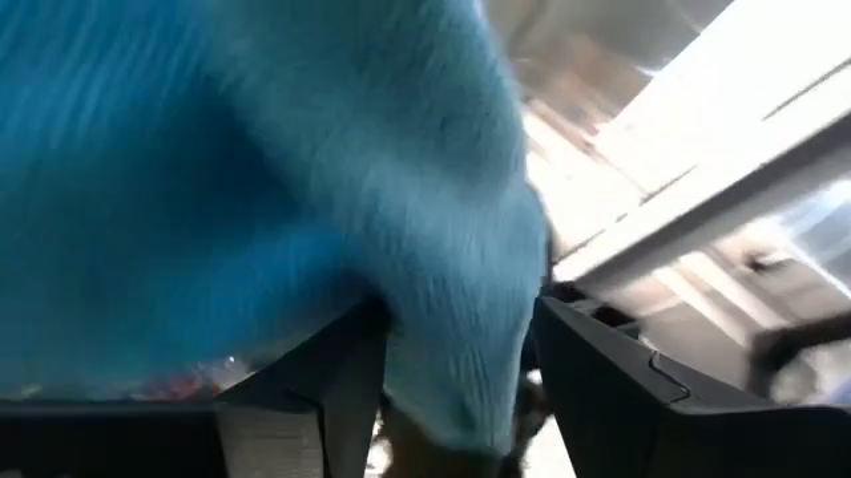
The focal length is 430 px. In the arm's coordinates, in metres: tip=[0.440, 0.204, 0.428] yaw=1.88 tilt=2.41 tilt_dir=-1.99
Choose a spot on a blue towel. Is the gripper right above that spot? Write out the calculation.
Blue towel: pixel (267, 199)
Where the gripper would land: (422, 380)
Offset right in the picture: about -0.040 m
Offset up in the picture: about -0.033 m, after correcting for the viewing angle (in raw pixels, the point is above the landing spot)
Picture right, in the arm's axes = (cos(yaw), sin(yaw)) = (cos(1.88), sin(1.88)) = (-0.304, 0.953)
Picture up, in the arm's axes = (-sin(yaw), cos(yaw)) = (-0.953, -0.304)
Move = offset right * picture right + offset up * picture up = -0.040 * (-0.304, 0.953) + (-0.033) * (-0.953, -0.304) = (0.044, -0.028) m
Goal = tip + move = (0.440, 0.204) + (0.044, -0.028) = (0.484, 0.176) m
Length of the move = sqrt(0.044^2 + (-0.028)^2) = 0.052 m
Lined up (within 0.02 m)? 0.052 >= 0.02, so no
